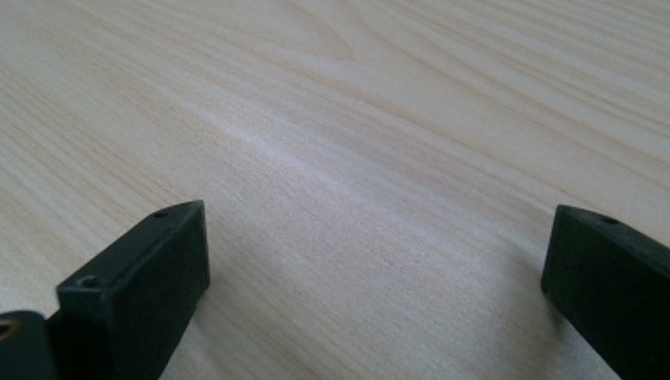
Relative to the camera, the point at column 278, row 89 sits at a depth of 131 mm.
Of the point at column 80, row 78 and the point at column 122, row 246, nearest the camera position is the point at column 122, row 246.
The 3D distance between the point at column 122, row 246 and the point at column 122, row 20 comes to 123 mm.
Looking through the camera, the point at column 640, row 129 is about 123 mm away.
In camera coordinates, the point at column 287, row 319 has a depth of 96 mm.
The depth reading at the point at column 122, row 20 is 148 mm.
